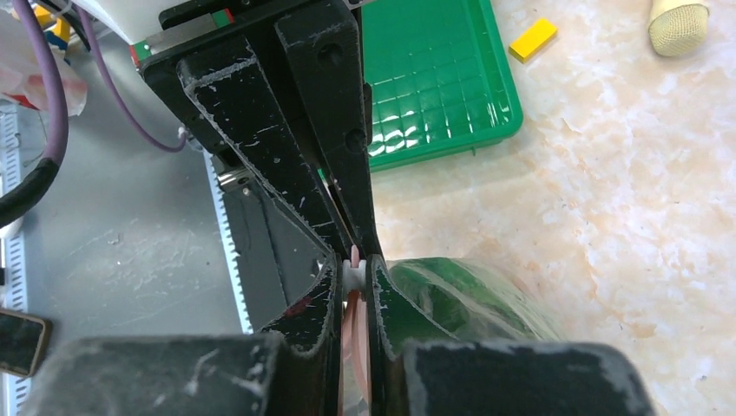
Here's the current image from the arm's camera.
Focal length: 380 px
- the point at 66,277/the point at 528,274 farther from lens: The point at 66,277
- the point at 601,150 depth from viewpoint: 40 centimeters
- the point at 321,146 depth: 13 centimeters
